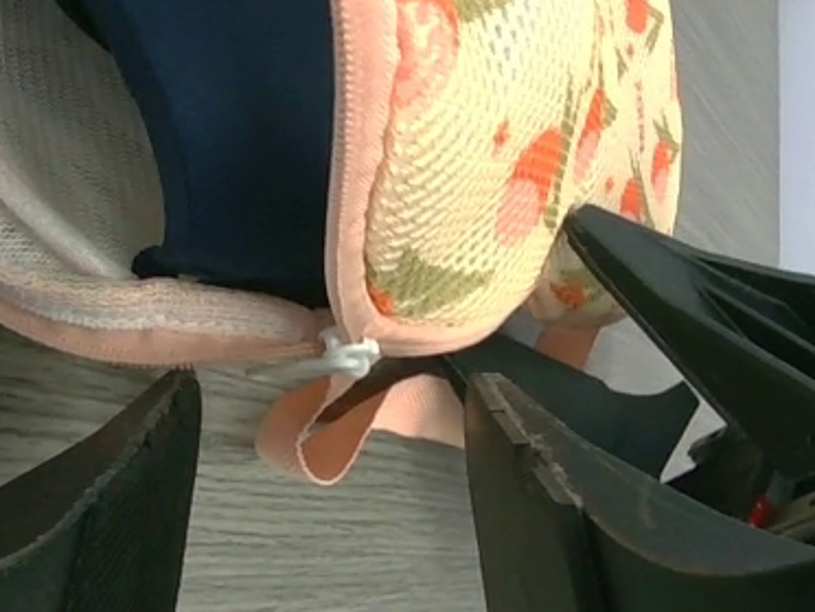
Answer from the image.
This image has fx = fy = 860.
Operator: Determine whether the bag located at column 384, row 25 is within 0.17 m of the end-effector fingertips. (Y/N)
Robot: Y.
